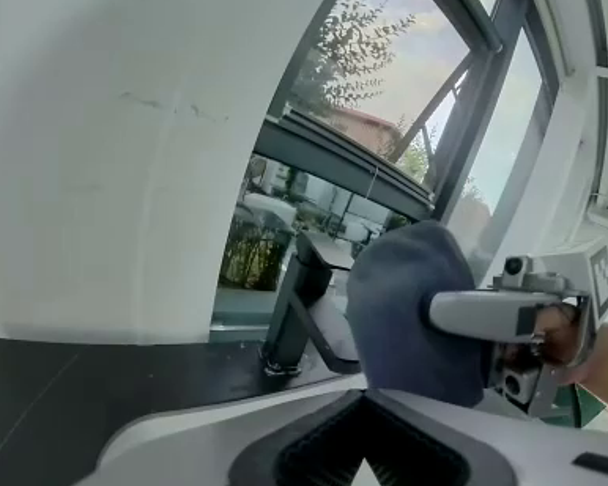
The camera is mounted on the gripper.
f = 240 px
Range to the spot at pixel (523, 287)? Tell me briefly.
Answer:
The depth is 0.145 m.
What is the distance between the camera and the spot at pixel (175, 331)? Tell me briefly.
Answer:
Close to 0.308 m.
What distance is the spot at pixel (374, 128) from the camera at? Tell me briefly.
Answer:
It's 0.744 m away.
